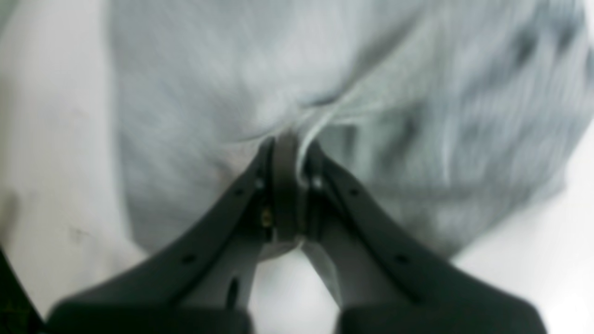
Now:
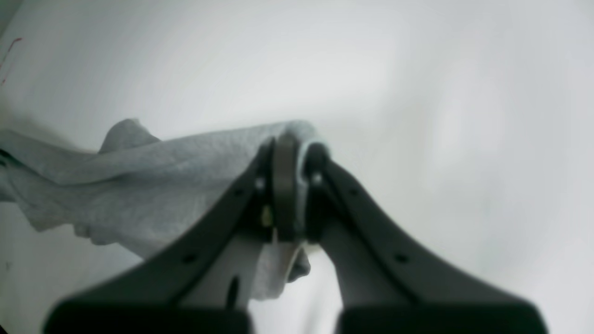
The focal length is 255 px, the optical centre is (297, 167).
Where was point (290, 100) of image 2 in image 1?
out of view
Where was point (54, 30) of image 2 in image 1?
out of view
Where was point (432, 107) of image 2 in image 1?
out of view
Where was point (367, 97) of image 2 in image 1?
out of view
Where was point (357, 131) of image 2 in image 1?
out of view
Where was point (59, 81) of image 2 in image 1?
out of view
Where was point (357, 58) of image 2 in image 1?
out of view
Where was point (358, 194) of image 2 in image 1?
on the gripper
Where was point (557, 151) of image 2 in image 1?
out of view
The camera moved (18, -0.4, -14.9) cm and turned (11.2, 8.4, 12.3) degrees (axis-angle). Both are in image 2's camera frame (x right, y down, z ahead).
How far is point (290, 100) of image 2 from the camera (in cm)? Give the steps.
Match in image 1: out of view, so can't triangulate
Estimated depth: about 30.0 cm
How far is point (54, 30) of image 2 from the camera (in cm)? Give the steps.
Match in image 1: out of view, so can't triangulate
Estimated depth: about 49.3 cm
